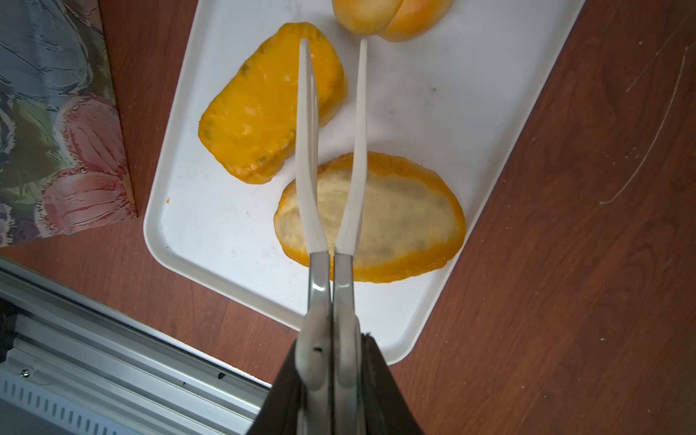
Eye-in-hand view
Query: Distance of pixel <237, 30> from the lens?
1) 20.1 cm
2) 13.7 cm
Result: 1) 20.1 cm
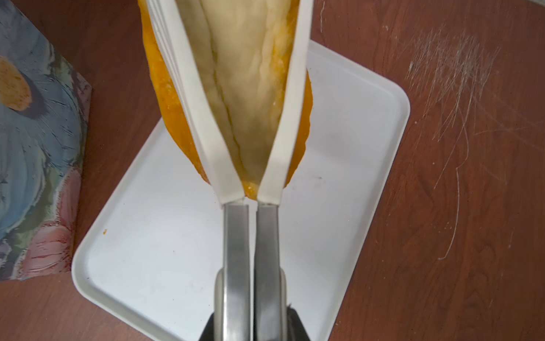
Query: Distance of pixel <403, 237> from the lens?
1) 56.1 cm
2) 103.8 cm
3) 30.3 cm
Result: 3) 30.3 cm
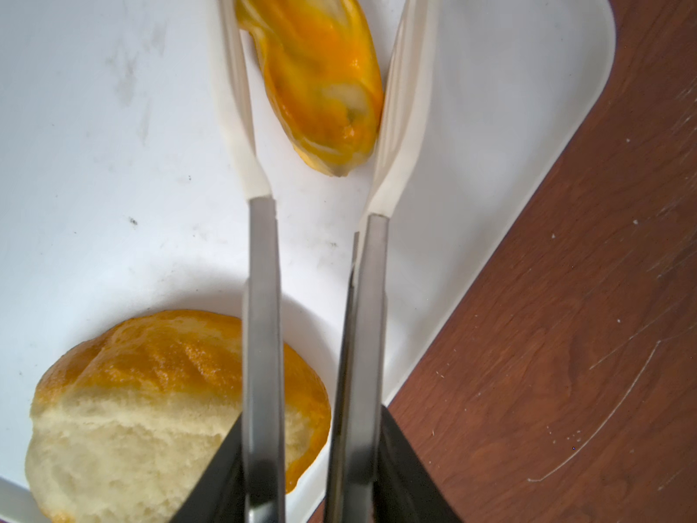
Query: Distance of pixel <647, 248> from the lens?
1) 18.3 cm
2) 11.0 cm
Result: 1) 18.3 cm
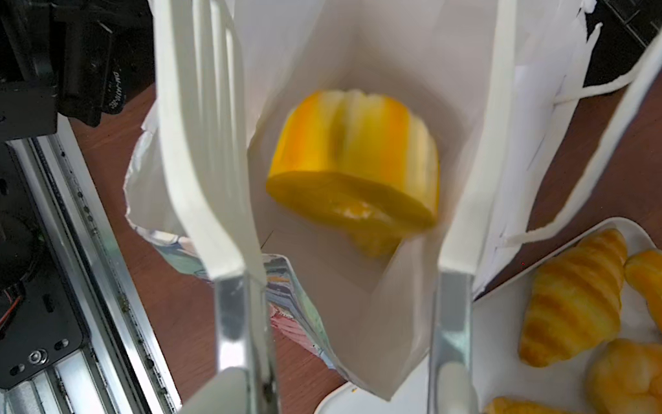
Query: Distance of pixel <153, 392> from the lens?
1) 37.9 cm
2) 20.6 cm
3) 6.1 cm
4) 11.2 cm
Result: 1) 37.9 cm
